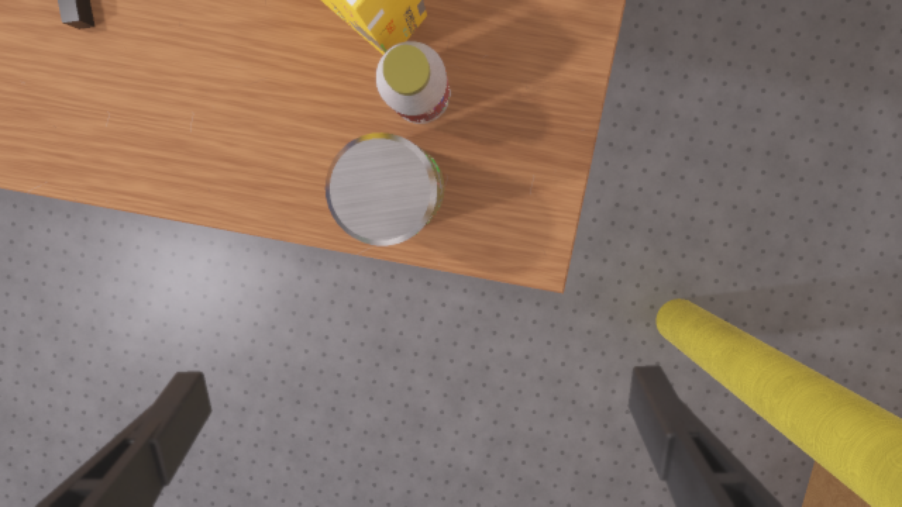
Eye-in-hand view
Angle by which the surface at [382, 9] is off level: 90 degrees
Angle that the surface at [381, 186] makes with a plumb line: 90 degrees
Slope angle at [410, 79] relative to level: 0 degrees
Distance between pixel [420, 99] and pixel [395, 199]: 7.3cm
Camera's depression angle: 83 degrees
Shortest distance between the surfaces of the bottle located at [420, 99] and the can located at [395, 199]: 1.7cm
